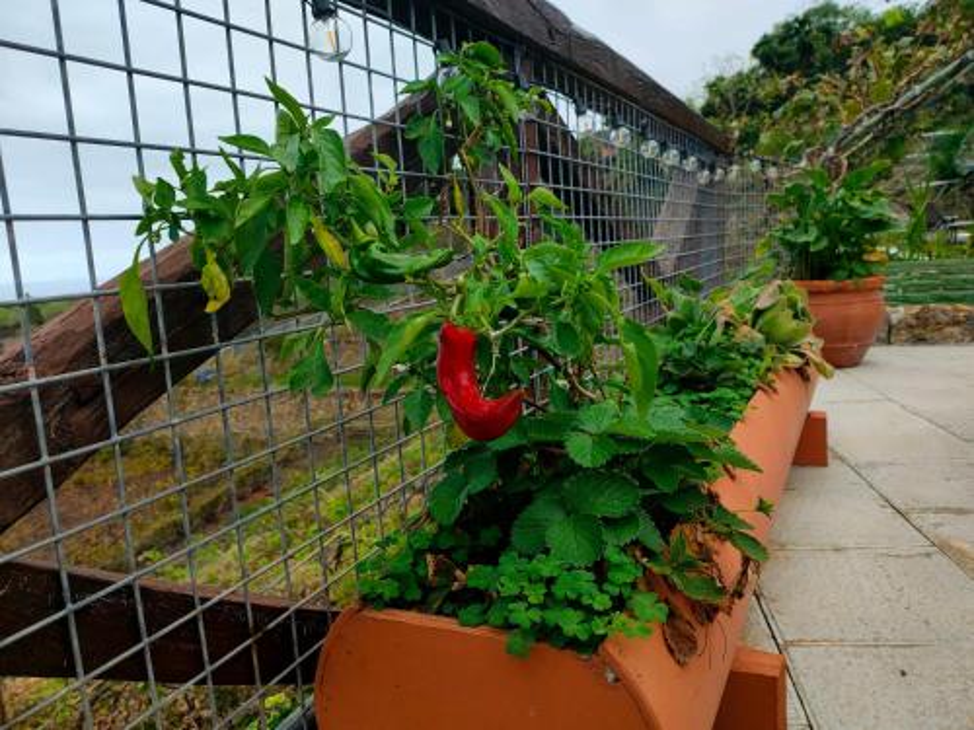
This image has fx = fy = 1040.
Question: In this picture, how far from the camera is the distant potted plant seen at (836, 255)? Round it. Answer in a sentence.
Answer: Seen from the camera, the distant potted plant seen at (836, 255) lies at a depth of 3.36 m.

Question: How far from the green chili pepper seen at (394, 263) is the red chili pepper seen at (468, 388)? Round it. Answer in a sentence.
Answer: Going straight from the red chili pepper seen at (468, 388) to the green chili pepper seen at (394, 263) covers 0.15 m.

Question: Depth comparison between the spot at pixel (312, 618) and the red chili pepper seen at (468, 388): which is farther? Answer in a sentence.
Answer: Ranking the spot at pixel (312, 618) and the red chili pepper seen at (468, 388) by depth, the farther comes out as the spot at pixel (312, 618).

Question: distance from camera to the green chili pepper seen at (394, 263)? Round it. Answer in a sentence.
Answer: The green chili pepper seen at (394, 263) sits 1.02 m from the camera.

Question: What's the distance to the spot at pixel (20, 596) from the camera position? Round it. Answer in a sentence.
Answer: The spot at pixel (20, 596) is at a depth of 1.01 m.

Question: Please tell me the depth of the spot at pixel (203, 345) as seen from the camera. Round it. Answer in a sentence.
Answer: The estimated depth of the spot at pixel (203, 345) from the camera is 1.10 m.

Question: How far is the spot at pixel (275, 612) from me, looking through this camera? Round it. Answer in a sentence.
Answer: Relative to the camera, the spot at pixel (275, 612) sits at a depth of 1.19 m.

